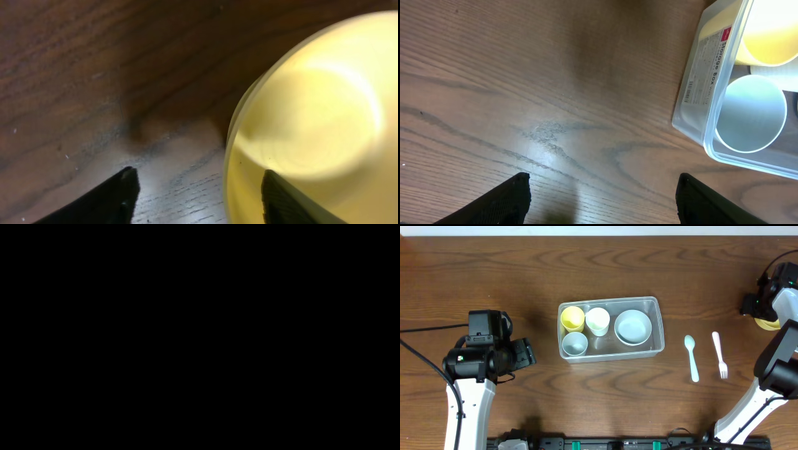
Would the hand remain short of the printed label seen at [705, 62] following a 9 cm forward move along its axis?
yes
If the end effector should aim straight at the printed label seen at [705, 62], what in-plane move is needed in cm? Positive means right and up.
[+11.1, +2.7]
